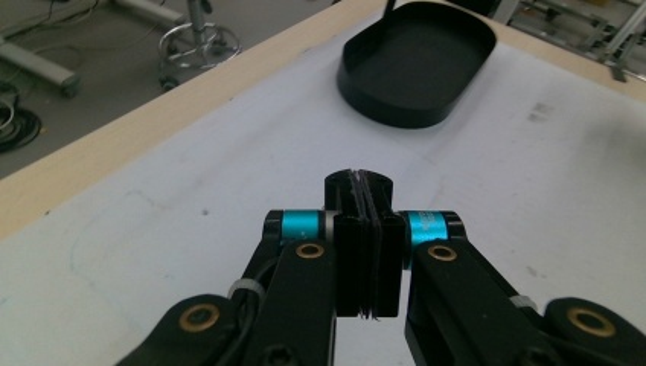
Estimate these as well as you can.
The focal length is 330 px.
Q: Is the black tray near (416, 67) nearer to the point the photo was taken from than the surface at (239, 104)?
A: no
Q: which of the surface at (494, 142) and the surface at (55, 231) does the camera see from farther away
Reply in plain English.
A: The farther one is the surface at (494, 142).
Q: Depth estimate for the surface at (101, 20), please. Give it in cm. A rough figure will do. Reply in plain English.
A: Looks like 155 cm.
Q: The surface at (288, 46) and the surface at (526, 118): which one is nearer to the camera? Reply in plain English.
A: The surface at (526, 118) is closest.
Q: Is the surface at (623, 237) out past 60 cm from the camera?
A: no
